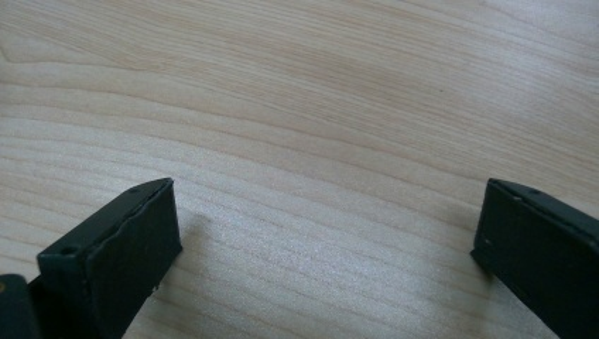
Question: How distant is the surface at (315, 108) from the surface at (577, 43)? Answer in centimetres.
Answer: about 12.3 cm

Question: please estimate depth for the surface at (315, 108)
Answer in centimetres.
Answer: about 11.9 cm

Question: How much distance separates the camera from the surface at (577, 43)? Answer in centimetres.
Answer: about 13.6 cm

Question: How far away from the viewer does the surface at (461, 52) sit? Answer in centimetres.
Answer: about 13.3 cm

Question: distance from camera to the surface at (523, 317)? Answer in centimetres.
Answer: about 8.5 cm

Question: Please tell me whether the surface at (342, 62) or the surface at (516, 302) is farther from the camera.
Answer: the surface at (342, 62)

Question: Range to the surface at (319, 191)? Answer in centimetres.
Answer: about 10.3 cm

Question: how far between the surface at (461, 52) and the surface at (342, 62)
Answer in centimetres.
Answer: about 5.3 cm

